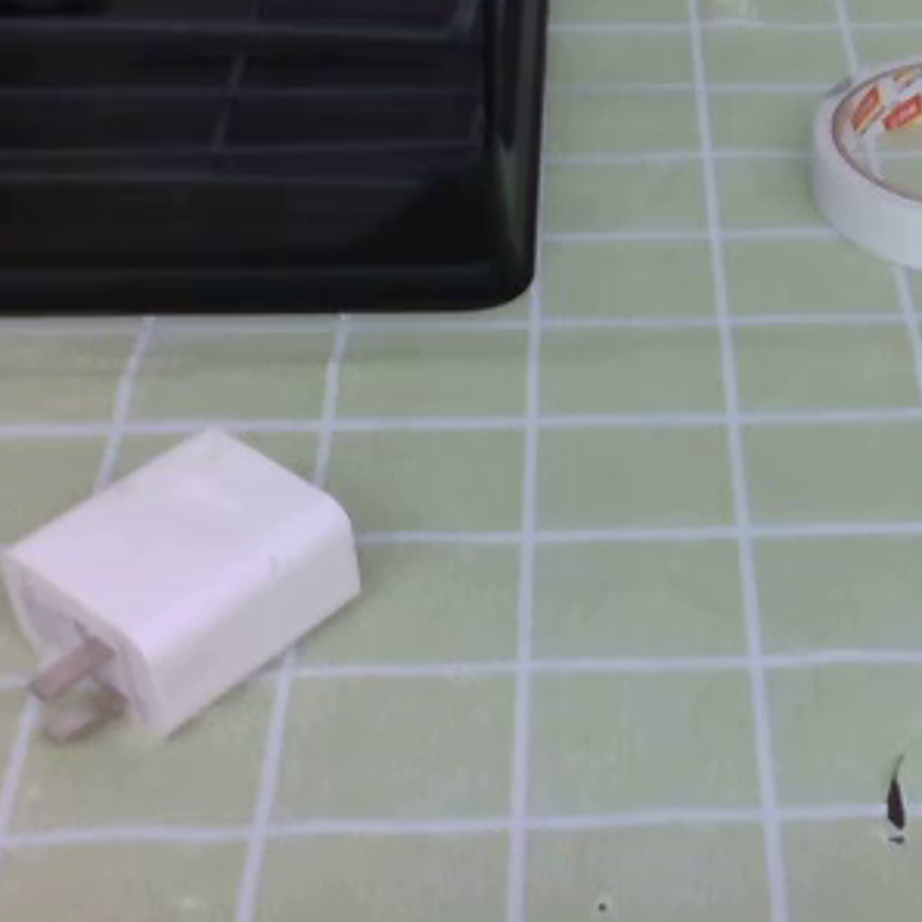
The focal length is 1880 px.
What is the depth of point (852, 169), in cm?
50.7
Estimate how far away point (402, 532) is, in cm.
41.8
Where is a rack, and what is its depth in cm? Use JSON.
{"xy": [184, 29], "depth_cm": 47.0}
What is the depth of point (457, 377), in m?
0.46
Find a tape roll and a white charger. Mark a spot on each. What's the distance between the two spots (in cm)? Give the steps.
Tape roll: at (901, 228), depth ≈ 50.0 cm
White charger: at (203, 563), depth ≈ 37.1 cm
Difference in the image plane ≈ 17.0 cm
Depth difference = 50.0 - 37.1 = 12.9 cm
Distance = sqrt(difference in the image plane^2 + depth difference^2) = sqrt(17.0^2 + 12.9^2) = 21.3 cm
